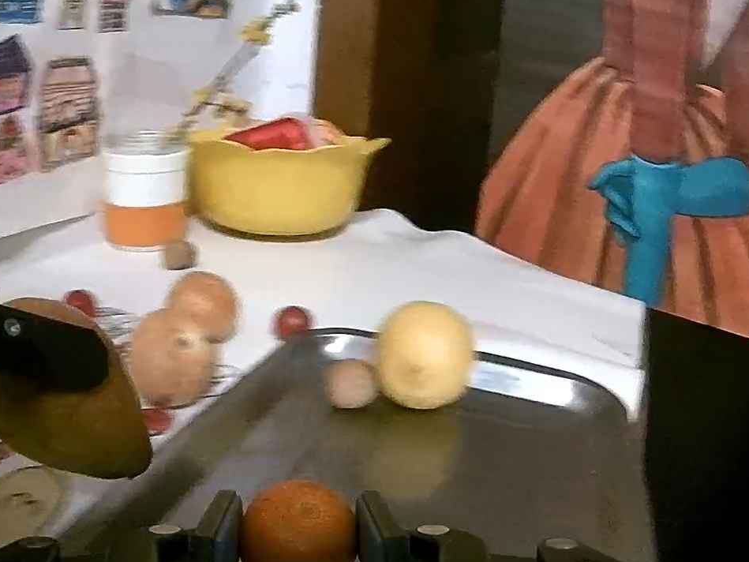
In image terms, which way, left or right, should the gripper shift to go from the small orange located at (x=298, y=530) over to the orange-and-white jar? left
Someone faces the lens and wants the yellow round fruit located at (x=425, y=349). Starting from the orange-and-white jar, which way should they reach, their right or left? left
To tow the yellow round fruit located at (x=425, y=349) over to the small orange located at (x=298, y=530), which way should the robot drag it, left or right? left
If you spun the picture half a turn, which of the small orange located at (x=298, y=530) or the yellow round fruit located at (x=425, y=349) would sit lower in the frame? the yellow round fruit
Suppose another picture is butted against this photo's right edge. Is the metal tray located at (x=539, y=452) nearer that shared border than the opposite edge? yes
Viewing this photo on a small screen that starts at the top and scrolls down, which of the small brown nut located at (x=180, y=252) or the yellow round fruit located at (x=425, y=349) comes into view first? the small brown nut
